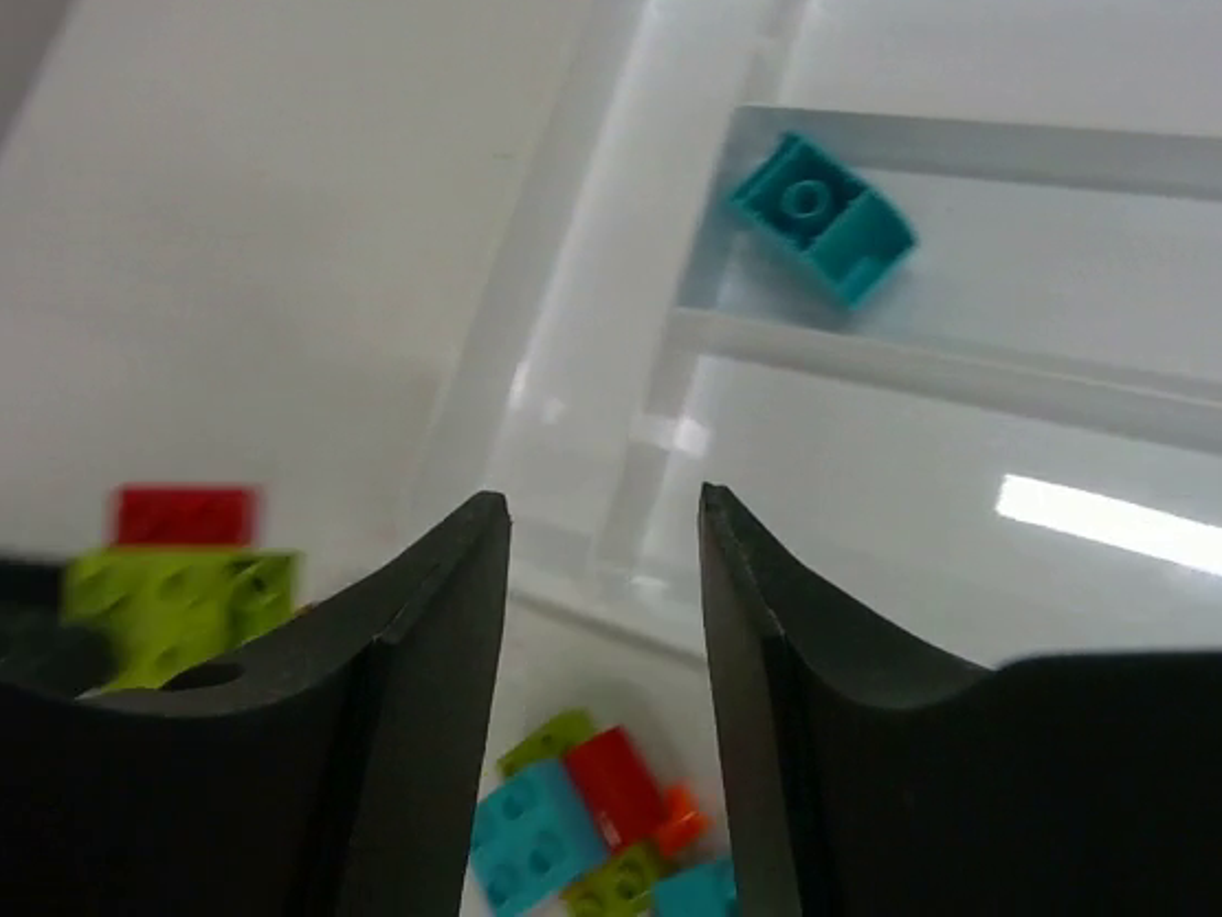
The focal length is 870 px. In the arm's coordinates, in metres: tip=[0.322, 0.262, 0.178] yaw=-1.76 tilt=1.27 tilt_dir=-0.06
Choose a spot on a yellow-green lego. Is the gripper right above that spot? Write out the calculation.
Yellow-green lego: at (557, 735)
Going straight down, the gripper lands at: (799, 612)
Gap right in the image ~ -0.080 m
Gap up in the image ~ -0.037 m
Image right, in the arm's axes = (cos(yaw), sin(yaw)) = (cos(-1.76), sin(-1.76)) = (-0.188, -0.982)
Image up, in the arm's axes = (-sin(yaw), cos(yaw)) = (0.982, -0.188)
Move = gap right * image right + gap up * image up = -0.080 * (-0.188, -0.982) + (-0.037) * (0.982, -0.188) = (-0.021, 0.086) m
Target = tip + move = (0.322, 0.262) + (-0.021, 0.086) = (0.301, 0.348) m
Length of the move = sqrt((-0.021)**2 + 0.086**2) = 0.089 m
Lined up (within 0.02 m)? 0.089 >= 0.02, so no
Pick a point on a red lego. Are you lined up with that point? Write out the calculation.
Red lego: at (157, 515)
Going straight down, the gripper lands at: (799, 612)
Gap right in the image ~ -0.119 m
Gap up in the image ~ 0.012 m
Image right, in the arm's axes = (cos(yaw), sin(yaw)) = (cos(-1.76), sin(-1.76)) = (-0.188, -0.982)
Image up, in the arm's axes = (-sin(yaw), cos(yaw)) = (0.982, -0.188)
Move = gap right * image right + gap up * image up = -0.119 * (-0.188, -0.982) + 0.012 * (0.982, -0.188) = (0.034, 0.115) m
Target = tip + move = (0.322, 0.262) + (0.034, 0.115) = (0.356, 0.377) m
Length of the move = sqrt(0.034**2 + 0.115**2) = 0.120 m
Lined up (within 0.02 m)? 0.120 >= 0.02, so no
